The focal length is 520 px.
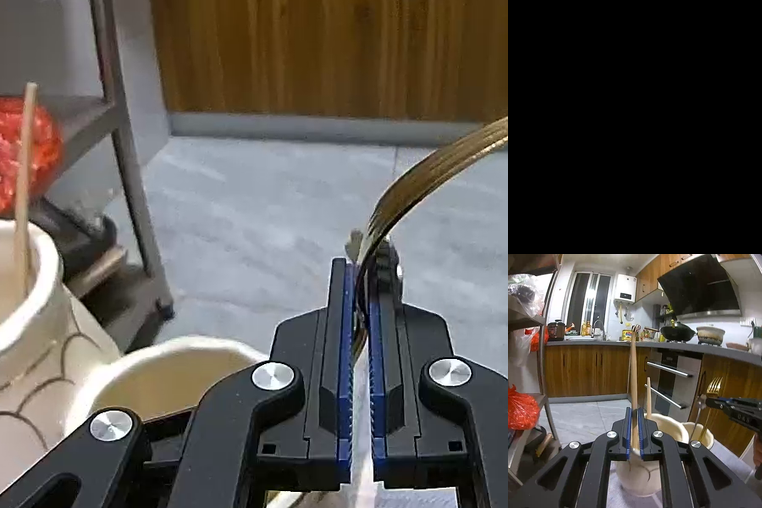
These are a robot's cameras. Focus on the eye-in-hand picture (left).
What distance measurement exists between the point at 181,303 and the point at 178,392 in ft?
3.080

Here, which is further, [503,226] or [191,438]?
[503,226]

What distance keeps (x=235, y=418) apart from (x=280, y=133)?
160.5 centimetres

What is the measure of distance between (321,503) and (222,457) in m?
0.096

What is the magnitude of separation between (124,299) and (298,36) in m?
0.915

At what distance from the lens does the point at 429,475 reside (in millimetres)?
74

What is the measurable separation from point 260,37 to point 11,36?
0.759 meters

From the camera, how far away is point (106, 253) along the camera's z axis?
0.892 meters

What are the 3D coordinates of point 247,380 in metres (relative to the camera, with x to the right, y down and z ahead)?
(-0.002, 0.021, 0.086)

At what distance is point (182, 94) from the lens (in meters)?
1.657

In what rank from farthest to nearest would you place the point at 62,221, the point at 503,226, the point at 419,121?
1. the point at 419,121
2. the point at 503,226
3. the point at 62,221

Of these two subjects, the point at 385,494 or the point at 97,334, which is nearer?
the point at 97,334

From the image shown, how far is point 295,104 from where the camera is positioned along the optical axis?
61.06 inches

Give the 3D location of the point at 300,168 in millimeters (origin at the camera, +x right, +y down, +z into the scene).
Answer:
(137, -252, 1513)

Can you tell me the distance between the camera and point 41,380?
0.156 metres

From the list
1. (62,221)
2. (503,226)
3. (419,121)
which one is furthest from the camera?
(419,121)

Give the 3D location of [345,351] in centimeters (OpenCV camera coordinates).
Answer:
(1.6, 1.8, 9.5)

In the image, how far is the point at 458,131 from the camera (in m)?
1.445

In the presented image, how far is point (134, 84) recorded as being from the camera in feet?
4.946

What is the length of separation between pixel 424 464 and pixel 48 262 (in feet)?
0.449

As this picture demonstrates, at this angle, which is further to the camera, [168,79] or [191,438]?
[168,79]

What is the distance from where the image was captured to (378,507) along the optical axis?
0.216 m

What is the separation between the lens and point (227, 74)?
5.115ft
